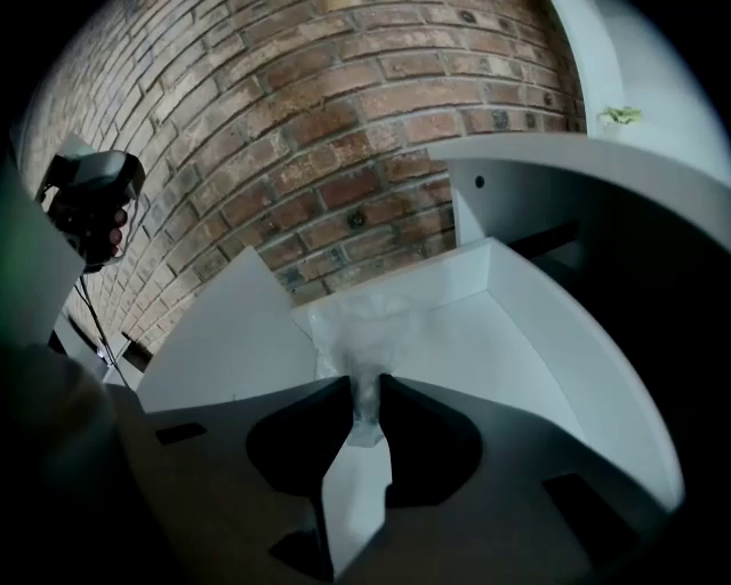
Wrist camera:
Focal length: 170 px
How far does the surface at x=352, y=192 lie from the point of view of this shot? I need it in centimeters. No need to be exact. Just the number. 28
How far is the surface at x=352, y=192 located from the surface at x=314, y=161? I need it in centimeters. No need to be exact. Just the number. 8
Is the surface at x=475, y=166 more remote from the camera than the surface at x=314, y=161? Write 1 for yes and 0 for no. 0
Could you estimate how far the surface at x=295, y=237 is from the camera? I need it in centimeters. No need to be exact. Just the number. 32
